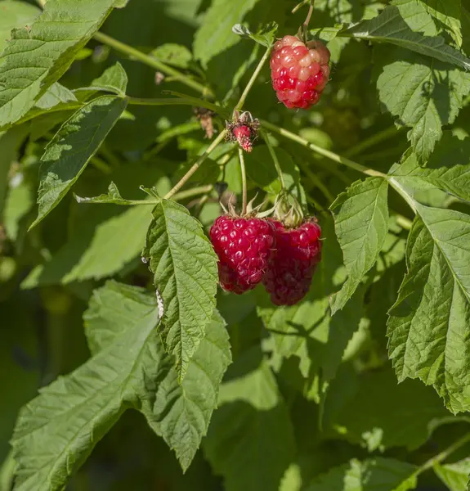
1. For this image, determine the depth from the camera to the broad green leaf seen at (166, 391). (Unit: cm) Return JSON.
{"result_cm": 33.1}
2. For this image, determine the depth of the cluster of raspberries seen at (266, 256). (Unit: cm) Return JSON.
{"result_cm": 29.3}
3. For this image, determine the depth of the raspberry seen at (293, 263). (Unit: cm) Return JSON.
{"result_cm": 30.3}
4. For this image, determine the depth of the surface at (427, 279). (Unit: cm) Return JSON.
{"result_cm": 29.2}
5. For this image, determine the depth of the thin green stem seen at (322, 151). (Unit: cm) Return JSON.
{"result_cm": 31.6}
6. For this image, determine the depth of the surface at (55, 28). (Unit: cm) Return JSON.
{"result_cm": 27.9}
